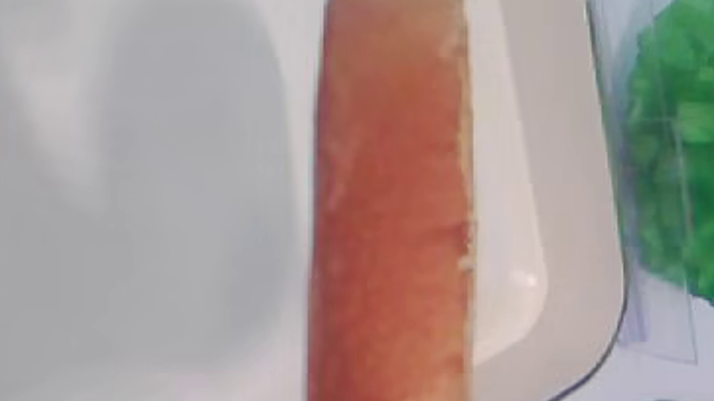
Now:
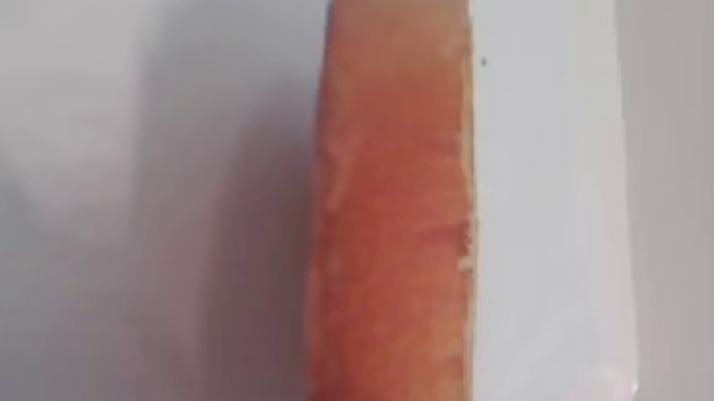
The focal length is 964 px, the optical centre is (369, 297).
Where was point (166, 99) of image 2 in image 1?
[130, 34]
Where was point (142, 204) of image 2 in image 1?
[115, 106]
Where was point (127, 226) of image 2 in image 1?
[104, 121]
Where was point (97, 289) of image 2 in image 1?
[84, 164]
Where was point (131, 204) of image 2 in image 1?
[106, 105]
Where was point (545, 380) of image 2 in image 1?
hidden
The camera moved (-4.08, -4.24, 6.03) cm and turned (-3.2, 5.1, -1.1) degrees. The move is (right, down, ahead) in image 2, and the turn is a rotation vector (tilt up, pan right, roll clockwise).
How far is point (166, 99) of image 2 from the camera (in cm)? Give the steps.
Same point in image 1: (130, 34)
Lens distortion: small
With the camera's turn undone = (130, 34) rotated by (3.2, -5.1, 1.1) degrees = (37, -38)
Disparity in y = -38 - 99 = -137 px
Pixels from centre = -38 - 297 = -335 px
Depth = (focal length * move down - pixels from centre * move ahead) / disparity = (964 * (-4.24) - (-335) * 6.03) / (-137) = (-4087.36 - (-2020.05)) / (-137) = -2067.31 / (-137) = 15.1 cm
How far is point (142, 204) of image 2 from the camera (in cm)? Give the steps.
Same point in image 1: (115, 106)
Lens distortion: small
With the camera's turn undone = (115, 106) rotated by (3.2, -5.1, 1.1) degrees = (21, 37)
Disparity in y = 37 - 204 = -167 px
Pixels from centre = 37 - 297 = -260 px
Depth = (focal length * move down - pixels from centre * move ahead) / disparity = (964 * (-4.24) - (-260) * 6.03) / (-167) = (-4087.36 - (-1567.8)) / (-167) = -2519.56 / (-167) = 15.1 cm
